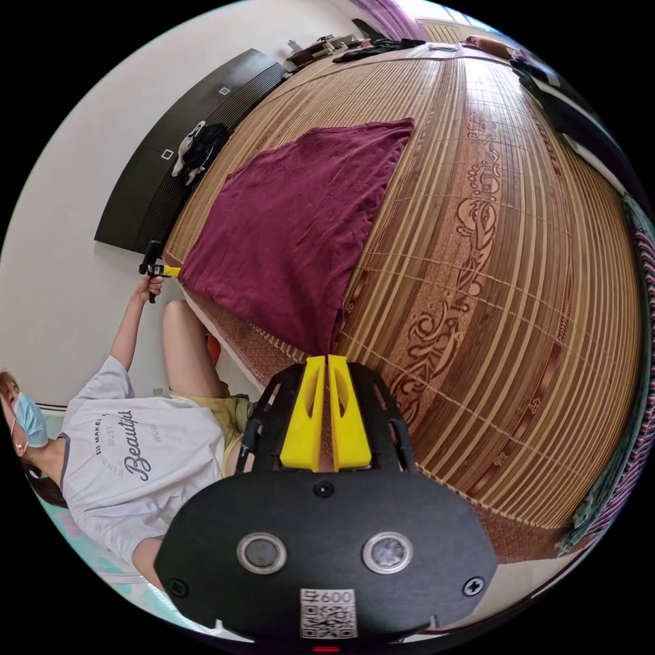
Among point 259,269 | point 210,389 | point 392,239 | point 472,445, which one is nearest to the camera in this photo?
point 472,445

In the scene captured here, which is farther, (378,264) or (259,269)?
(259,269)

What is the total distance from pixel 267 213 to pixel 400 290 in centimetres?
33.1

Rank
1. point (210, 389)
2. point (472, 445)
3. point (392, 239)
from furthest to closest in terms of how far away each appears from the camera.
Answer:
point (210, 389) > point (392, 239) > point (472, 445)

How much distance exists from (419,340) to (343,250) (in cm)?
15.2

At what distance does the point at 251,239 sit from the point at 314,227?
0.172 m

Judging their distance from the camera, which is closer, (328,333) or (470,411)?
(470,411)

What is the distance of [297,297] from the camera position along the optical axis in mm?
271

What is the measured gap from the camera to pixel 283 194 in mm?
330

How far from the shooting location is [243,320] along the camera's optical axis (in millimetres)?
358

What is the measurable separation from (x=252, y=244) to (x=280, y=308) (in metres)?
0.182

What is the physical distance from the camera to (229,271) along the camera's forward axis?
39.2 cm

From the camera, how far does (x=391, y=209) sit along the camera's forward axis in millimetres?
207

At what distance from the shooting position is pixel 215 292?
41.0 cm

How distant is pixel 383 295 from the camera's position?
199 millimetres

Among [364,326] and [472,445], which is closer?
[472,445]

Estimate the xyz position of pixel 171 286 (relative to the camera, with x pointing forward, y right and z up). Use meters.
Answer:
(1.386, -1.413, 0.441)

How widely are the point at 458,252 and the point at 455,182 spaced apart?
10.5cm

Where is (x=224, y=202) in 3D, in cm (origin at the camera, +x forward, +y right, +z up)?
(46.8, -32.1, 41.8)

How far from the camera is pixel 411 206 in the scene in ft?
0.621

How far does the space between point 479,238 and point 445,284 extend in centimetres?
6.2

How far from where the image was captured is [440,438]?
5.30 inches

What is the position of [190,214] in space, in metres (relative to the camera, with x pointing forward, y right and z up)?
(0.721, -0.695, 0.619)
